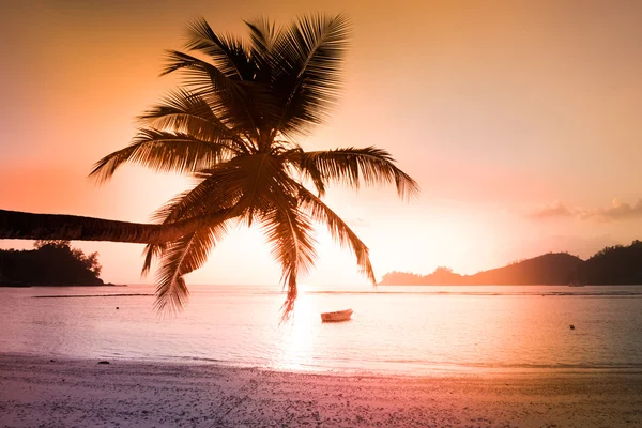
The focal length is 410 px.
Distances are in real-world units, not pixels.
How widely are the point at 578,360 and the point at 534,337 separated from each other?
29.3ft

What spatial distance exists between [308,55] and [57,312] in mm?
50290

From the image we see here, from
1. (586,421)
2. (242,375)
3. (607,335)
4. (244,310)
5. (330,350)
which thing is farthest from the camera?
(244,310)

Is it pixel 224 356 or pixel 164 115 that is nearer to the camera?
pixel 164 115

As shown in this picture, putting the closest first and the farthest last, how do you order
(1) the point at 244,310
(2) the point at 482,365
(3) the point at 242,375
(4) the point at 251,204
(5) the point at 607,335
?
1. (4) the point at 251,204
2. (3) the point at 242,375
3. (2) the point at 482,365
4. (5) the point at 607,335
5. (1) the point at 244,310

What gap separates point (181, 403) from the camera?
8641 millimetres

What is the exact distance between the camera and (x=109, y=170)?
8039 mm

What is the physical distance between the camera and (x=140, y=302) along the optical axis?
253 ft

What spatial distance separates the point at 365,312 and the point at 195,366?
41.5 meters

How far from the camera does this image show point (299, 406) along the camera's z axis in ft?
28.1

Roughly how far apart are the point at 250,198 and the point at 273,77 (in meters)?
3.49

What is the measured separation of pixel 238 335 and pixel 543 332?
21.8m

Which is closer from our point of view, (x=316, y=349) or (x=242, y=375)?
(x=242, y=375)

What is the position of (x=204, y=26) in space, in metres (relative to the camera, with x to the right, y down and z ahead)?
(-2.34, -3.78, 8.33)

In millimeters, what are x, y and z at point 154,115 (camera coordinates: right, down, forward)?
(-3292, -1959, 8188)

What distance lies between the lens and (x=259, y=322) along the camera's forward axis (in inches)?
1529

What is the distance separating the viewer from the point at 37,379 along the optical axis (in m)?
10.9

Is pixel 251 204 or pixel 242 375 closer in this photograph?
pixel 251 204

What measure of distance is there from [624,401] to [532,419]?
3392 mm

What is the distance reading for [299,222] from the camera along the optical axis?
855 cm

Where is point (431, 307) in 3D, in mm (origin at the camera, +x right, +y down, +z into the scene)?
(17231, 14567, 64375)

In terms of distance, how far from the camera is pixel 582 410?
8656 millimetres

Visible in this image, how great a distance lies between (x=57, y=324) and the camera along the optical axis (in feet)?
107
